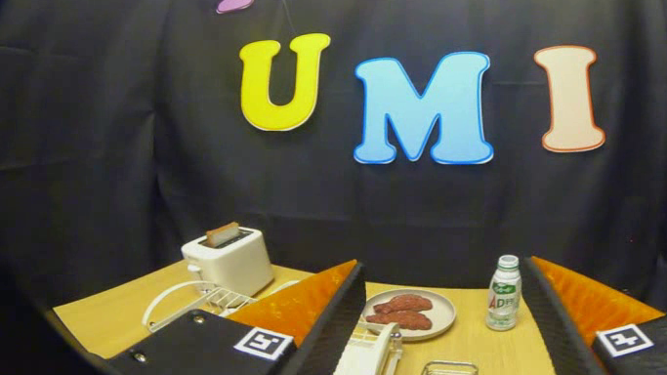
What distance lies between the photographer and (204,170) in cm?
102.6

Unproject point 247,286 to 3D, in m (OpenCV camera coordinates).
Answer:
(-0.230, 0.279, 0.745)

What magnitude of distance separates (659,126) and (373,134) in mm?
746

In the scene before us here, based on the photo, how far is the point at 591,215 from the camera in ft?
1.936

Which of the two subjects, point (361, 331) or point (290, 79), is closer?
point (361, 331)

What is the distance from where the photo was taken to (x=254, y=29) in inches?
34.89

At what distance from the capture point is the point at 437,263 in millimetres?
775

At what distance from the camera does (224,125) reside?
0.966 meters

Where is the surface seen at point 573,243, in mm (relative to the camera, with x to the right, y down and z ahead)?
(569, 189, 622)

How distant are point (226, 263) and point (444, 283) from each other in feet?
1.778

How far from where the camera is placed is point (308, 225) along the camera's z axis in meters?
0.905

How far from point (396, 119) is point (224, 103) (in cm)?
56.1

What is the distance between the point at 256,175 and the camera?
0.945 meters

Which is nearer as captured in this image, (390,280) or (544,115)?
(544,115)

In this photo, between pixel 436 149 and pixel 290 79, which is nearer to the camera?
pixel 436 149

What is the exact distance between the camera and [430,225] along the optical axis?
0.764m

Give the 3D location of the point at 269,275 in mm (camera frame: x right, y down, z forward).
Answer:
(-190, 273, 836)

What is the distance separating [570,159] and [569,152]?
0.064 ft

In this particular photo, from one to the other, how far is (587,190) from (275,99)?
34.47 inches

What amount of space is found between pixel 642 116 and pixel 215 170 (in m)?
1.245

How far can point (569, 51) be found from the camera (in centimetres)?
54.0
